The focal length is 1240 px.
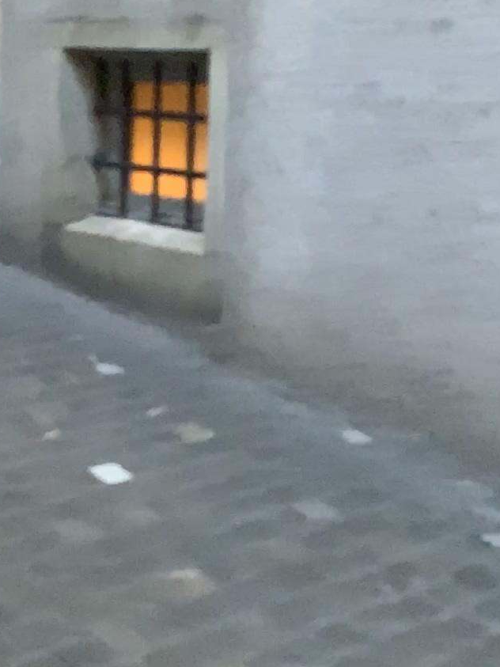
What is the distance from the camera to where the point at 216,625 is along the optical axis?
266cm

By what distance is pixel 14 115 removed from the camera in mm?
4893

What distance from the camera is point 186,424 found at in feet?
12.1

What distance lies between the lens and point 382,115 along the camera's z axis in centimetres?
365

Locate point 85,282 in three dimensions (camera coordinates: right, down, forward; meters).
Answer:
(-0.63, -0.20, 4.75)

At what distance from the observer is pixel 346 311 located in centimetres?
383

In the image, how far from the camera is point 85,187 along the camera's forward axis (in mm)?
4866

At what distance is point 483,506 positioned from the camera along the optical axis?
338 centimetres

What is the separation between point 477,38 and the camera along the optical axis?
3.39m

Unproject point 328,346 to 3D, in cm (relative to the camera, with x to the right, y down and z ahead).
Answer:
(25, 4, 389)

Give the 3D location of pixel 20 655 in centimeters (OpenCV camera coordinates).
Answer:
(-45, 63, 246)

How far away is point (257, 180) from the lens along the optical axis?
403 cm
